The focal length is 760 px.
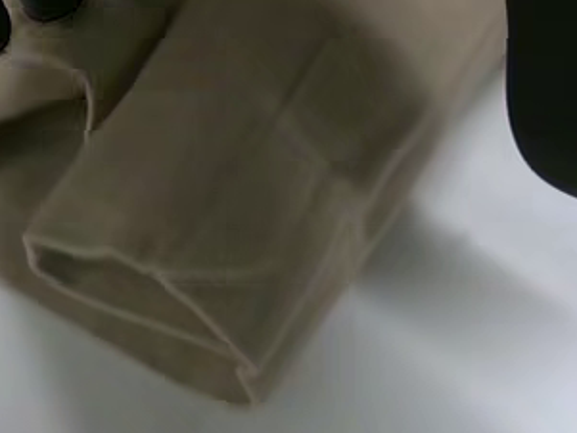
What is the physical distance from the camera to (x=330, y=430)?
5.84 inches

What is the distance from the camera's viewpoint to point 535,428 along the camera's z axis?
5.61 inches

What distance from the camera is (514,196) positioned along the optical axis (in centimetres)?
16.7

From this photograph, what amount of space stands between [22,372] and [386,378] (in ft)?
0.262

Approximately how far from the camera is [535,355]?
5.85 inches

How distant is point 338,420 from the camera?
0.149m

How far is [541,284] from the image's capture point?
15.5 cm

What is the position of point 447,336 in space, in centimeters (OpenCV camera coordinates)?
(3.1, 2.3, 15.3)

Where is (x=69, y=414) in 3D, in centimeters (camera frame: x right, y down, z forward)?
(-4.6, 4.2, 16.1)

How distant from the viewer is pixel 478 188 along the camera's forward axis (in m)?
0.169

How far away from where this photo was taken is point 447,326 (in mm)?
154
